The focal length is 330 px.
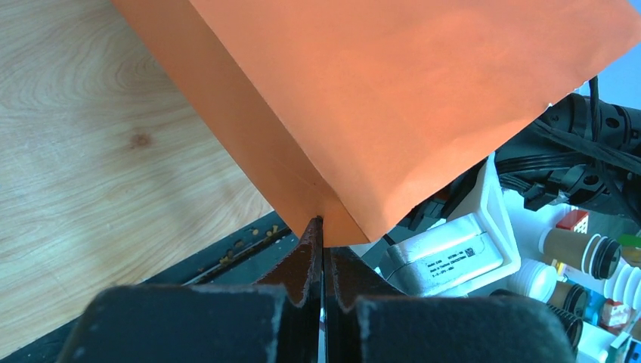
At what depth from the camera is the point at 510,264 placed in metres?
0.124

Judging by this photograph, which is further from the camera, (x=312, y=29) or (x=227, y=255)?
(x=227, y=255)

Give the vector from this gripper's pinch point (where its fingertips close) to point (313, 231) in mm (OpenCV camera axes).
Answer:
(-3, -1, -30)

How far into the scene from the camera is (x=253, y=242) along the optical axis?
0.368 metres

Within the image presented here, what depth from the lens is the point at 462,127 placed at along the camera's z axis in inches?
4.98

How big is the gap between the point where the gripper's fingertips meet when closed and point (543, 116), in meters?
0.123

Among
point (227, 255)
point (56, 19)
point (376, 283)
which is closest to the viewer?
point (376, 283)

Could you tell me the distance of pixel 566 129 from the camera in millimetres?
162

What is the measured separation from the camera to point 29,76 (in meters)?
0.224

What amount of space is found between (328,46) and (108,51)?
0.684ft

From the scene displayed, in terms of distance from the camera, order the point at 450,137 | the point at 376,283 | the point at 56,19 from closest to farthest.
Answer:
1. the point at 376,283
2. the point at 450,137
3. the point at 56,19

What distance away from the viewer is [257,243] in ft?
1.209

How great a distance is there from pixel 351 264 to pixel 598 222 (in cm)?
107.4

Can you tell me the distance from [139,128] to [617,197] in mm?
318

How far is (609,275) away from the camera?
2.160 feet

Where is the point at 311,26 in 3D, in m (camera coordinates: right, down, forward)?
(-0.006, -0.062, 0.128)

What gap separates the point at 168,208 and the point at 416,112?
248 millimetres

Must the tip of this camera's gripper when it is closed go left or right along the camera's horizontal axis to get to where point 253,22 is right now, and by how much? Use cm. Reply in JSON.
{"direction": "left", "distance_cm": 2.7}

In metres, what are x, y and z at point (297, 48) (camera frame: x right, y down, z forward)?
(-0.011, -0.053, 0.125)

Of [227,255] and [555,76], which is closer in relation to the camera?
[555,76]

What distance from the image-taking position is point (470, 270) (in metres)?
0.127

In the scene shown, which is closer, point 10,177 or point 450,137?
point 450,137

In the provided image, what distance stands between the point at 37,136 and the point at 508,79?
30.1 cm

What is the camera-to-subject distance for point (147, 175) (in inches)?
10.90

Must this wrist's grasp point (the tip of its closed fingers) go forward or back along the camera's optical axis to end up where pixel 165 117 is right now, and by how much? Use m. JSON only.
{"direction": "forward", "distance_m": 0.126}

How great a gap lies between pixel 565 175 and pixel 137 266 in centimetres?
32.4

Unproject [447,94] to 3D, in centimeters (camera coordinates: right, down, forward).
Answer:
(4.9, -3.6, 13.0)
